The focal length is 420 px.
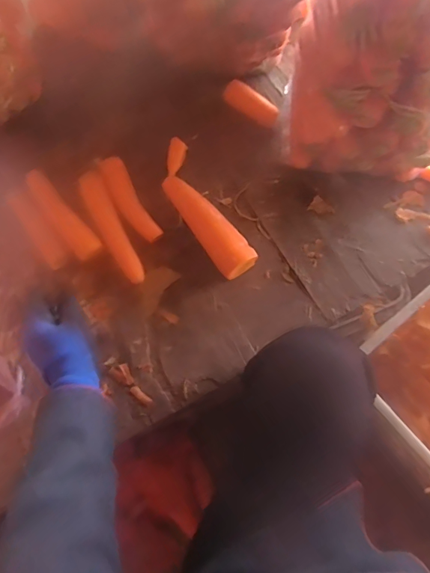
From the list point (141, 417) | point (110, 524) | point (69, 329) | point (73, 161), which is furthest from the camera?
point (73, 161)

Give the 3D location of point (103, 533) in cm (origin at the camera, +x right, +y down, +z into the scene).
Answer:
(-9.9, 22.1, 37.6)

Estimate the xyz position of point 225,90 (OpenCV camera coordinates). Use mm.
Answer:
(17, -337, 723)

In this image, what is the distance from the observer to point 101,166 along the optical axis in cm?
66.0

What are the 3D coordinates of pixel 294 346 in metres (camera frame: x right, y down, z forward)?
(0.092, 0.070, 0.489)

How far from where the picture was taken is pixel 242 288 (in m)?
0.625

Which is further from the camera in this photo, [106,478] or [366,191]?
[366,191]

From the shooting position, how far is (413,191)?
66.9cm

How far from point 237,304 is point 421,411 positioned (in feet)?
1.144

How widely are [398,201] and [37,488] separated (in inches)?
24.39

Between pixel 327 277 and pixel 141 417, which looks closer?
pixel 141 417

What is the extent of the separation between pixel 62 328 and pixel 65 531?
0.201 m

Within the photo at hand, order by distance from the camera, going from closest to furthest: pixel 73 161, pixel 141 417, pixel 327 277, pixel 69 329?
pixel 69 329, pixel 141 417, pixel 327 277, pixel 73 161

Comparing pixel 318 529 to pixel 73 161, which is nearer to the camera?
pixel 318 529

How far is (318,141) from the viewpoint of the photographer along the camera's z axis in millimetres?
614

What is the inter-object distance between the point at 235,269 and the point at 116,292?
18.4 centimetres

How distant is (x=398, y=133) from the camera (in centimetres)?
55.1

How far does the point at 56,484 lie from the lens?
1.223ft

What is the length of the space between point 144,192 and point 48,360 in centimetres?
34.9

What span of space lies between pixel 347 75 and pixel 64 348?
0.462m

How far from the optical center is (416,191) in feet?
2.196

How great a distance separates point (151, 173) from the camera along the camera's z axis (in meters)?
0.718

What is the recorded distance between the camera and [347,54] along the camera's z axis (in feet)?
1.625
